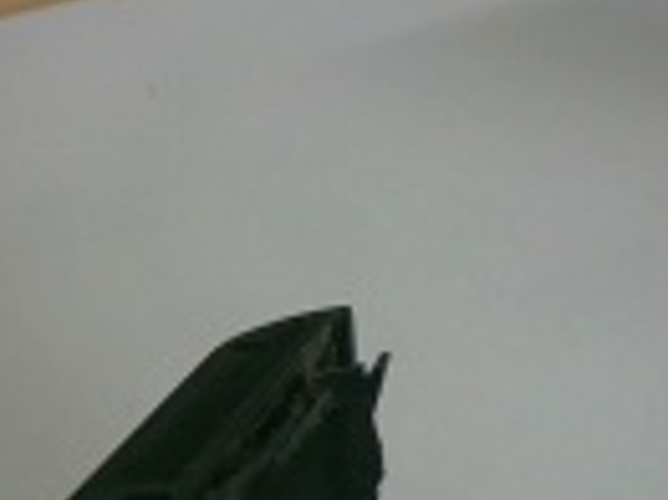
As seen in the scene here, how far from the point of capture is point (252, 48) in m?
0.41

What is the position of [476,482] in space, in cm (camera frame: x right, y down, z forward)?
(3.0, 4.9, 23.2)

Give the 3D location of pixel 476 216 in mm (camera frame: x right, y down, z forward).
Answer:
(40, -9, 313)

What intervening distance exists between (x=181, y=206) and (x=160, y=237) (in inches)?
0.59

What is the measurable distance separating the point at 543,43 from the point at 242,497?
337mm

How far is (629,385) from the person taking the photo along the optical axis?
248 mm

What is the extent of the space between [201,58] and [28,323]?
14.3 centimetres

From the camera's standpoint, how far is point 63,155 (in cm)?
37.0

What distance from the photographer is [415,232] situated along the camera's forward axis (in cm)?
31.1

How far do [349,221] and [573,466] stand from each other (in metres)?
0.11

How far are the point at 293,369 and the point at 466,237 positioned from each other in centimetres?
21.7

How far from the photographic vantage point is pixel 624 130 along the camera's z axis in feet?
1.11

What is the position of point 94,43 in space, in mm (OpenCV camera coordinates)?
(-80, -72, 433)

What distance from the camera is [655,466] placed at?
22.6 centimetres

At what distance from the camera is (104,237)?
1.079ft

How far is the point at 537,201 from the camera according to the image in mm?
313

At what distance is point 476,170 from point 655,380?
10.3cm

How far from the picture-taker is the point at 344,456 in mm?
92
